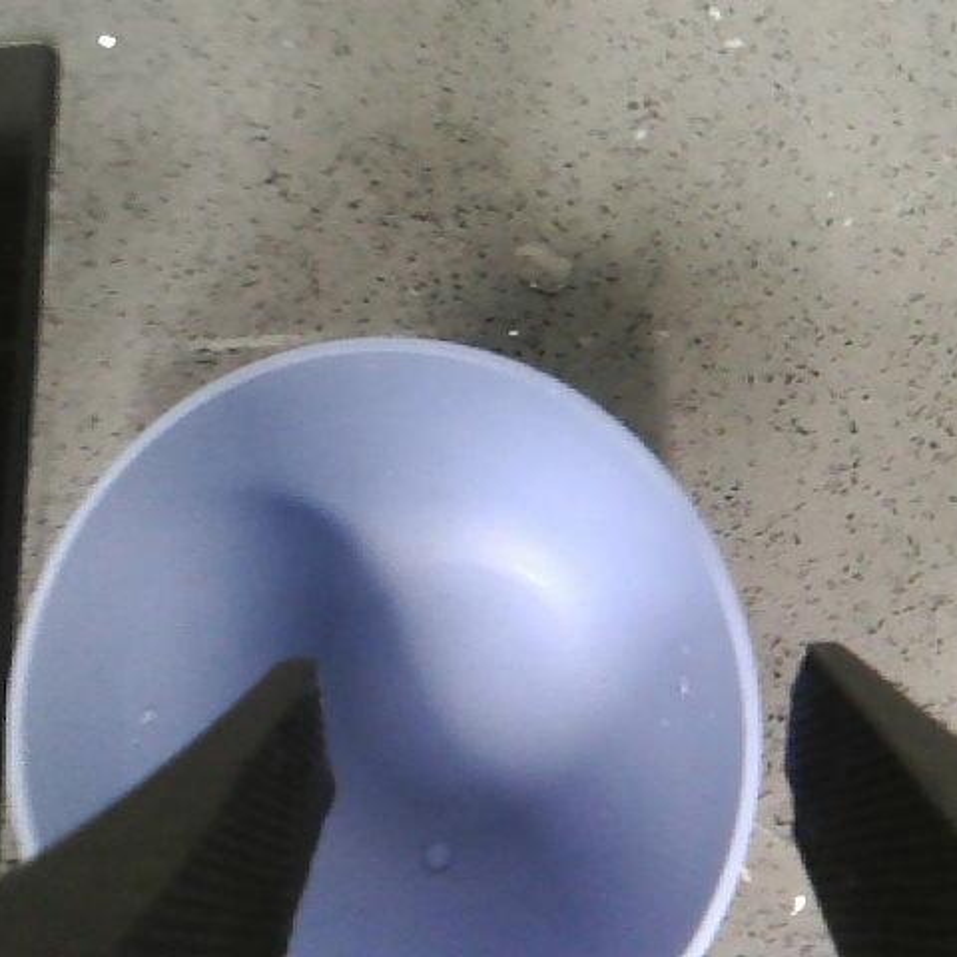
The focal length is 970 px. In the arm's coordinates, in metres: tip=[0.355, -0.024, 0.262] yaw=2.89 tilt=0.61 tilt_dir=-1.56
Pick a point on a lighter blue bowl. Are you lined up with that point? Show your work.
Lighter blue bowl: pixel (413, 513)
Where the gripper would land if lowered straight down: (652, 702)
Offset right in the picture ≈ -0.061 m
Offset up in the picture ≈ 0.048 m
Picture right, in the arm's axes = (cos(yaw), sin(yaw)) = (cos(2.89), sin(2.89)) = (-0.969, 0.249)
Picture up, in the arm's axes = (-sin(yaw), cos(yaw)) = (-0.249, -0.969)
Move = offset right × picture right + offset up × picture up = -0.061 × (-0.969, 0.249) + 0.048 × (-0.249, -0.969) = (0.047, -0.062) m
Target = tip + move = (0.355, -0.024) + (0.047, -0.062) = (0.402, -0.086) m
Length of the move = √(0.047² + (-0.062)²) = 0.078 m
Lined up (within 0.02 m)? 0.078 ≥ 0.02, so no
